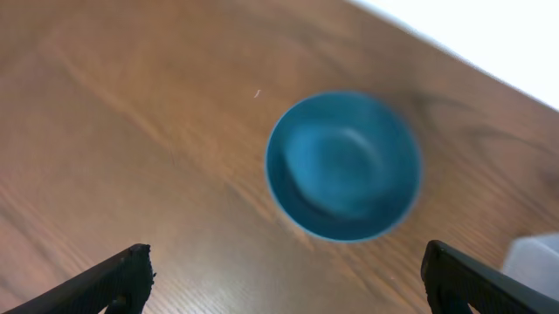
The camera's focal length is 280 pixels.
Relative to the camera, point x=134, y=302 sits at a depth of 8.5 cm.
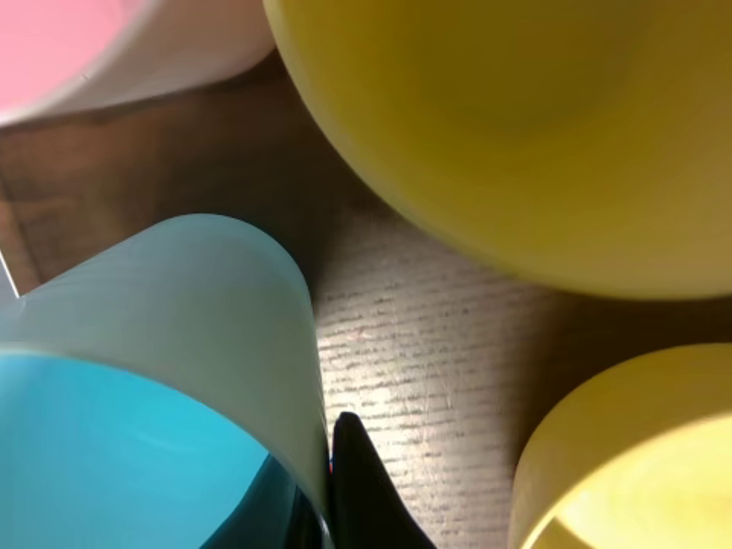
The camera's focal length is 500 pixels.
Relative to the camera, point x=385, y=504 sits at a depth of 6.1 cm.
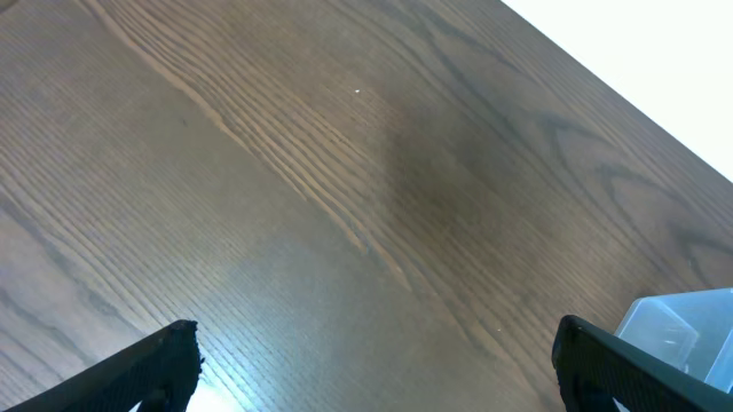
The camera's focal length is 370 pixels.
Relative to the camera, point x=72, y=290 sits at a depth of 33.4 cm.
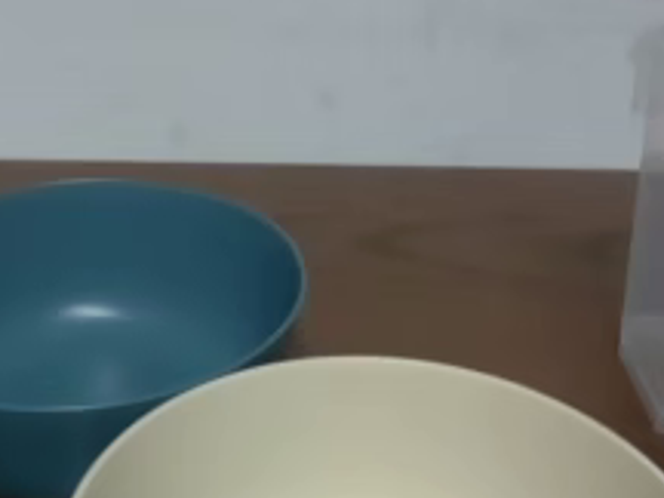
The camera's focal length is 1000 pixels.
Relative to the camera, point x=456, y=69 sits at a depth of 59.6 cm.
